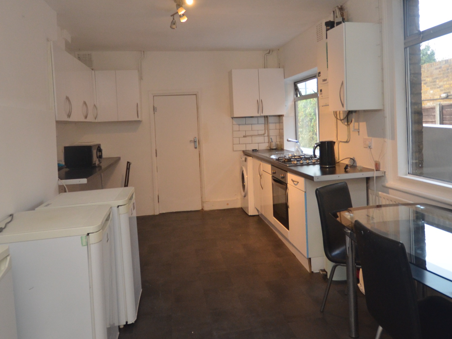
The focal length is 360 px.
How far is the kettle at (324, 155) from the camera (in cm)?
349.2
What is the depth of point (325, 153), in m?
3.417
